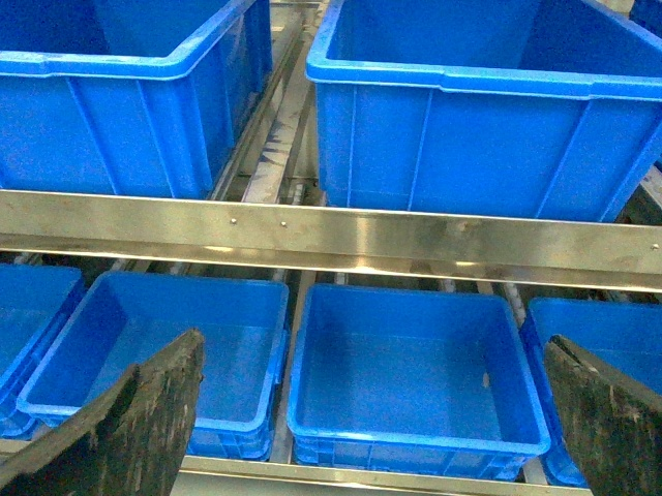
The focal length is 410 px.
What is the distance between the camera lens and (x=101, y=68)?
0.36 m

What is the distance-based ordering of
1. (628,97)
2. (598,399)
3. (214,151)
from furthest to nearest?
(214,151), (628,97), (598,399)

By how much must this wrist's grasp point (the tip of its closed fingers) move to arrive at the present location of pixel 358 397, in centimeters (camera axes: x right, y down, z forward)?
(4.7, 26.9, 73.1)

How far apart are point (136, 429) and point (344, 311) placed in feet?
2.69

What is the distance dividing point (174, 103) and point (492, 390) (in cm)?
77.9

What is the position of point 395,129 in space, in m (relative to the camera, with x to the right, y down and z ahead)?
(0.062, -0.119, 0.394)

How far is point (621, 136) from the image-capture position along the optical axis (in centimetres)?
37.9

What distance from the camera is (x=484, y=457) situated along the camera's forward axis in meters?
0.69

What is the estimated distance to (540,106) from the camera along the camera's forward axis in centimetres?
36.4

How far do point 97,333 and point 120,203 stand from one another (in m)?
0.55

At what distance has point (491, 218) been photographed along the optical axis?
1.232 ft

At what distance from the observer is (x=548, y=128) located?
1.237 ft

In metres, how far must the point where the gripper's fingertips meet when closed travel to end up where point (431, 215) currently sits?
0.29

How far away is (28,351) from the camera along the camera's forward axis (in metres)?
0.78

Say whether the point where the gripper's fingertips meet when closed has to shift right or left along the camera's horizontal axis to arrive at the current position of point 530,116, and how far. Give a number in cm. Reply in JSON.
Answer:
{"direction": "right", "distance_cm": 17.1}

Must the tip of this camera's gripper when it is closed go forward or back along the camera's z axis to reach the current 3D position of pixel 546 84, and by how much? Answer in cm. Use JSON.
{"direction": "forward", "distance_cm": 24.0}

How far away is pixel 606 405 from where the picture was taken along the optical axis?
8.0 centimetres

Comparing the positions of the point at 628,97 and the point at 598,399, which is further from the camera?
the point at 628,97

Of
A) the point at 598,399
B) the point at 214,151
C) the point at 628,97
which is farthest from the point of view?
the point at 214,151

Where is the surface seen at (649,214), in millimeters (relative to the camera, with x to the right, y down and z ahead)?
(354, -44, 454)

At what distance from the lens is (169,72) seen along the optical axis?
1.204 ft

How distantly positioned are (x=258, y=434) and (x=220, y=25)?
632mm

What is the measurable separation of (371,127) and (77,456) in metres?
0.38

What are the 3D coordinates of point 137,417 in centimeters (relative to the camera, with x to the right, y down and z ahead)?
(-3.4, 2.9, 7.1)

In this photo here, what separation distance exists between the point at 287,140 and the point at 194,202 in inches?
8.00

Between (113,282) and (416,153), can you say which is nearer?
(416,153)
